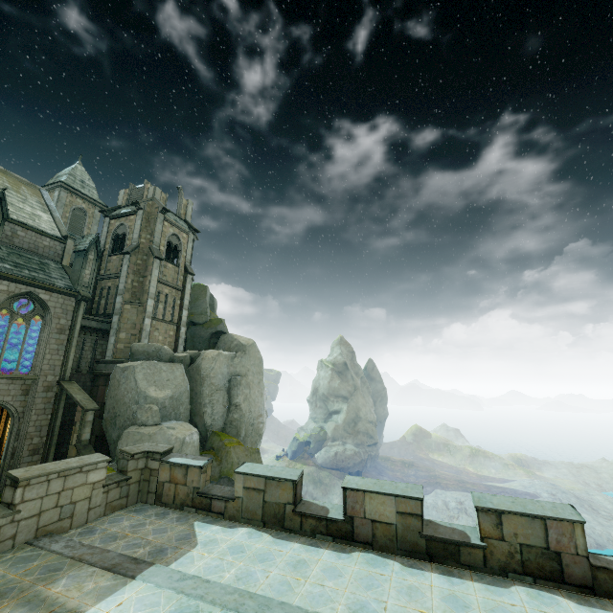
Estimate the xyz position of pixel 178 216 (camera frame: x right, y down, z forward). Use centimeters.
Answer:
(-1316, -922, 3155)

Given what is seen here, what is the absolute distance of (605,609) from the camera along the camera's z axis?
6.53 m

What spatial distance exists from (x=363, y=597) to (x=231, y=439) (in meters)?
19.0

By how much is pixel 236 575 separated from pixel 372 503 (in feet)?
13.1

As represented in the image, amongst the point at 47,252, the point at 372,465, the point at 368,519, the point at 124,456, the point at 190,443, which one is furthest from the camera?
the point at 372,465

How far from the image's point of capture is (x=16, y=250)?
21609mm

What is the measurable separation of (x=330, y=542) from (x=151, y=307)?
23.1 metres

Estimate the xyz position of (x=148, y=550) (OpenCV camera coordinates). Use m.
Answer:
(-4.30, 6.65, 8.36)

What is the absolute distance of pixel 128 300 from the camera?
25703 millimetres

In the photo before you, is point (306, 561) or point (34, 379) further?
point (34, 379)

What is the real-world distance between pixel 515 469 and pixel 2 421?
88.5m

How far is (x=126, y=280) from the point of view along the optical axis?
84.2ft

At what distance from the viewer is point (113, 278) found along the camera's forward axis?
2688cm

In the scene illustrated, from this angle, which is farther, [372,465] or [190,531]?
[372,465]

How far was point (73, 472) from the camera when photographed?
9.53m

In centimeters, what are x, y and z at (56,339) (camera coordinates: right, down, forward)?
(-1749, 231, 2141)

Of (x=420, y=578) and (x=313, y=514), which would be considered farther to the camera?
(x=313, y=514)

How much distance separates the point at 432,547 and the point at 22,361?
97.9 ft

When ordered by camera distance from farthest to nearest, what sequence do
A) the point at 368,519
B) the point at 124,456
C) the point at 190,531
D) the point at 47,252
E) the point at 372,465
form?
the point at 372,465, the point at 47,252, the point at 124,456, the point at 190,531, the point at 368,519

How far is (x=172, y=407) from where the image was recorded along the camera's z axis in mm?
22281

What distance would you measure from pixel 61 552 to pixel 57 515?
1598 millimetres

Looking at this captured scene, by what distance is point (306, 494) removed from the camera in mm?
54031

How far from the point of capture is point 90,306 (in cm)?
2680
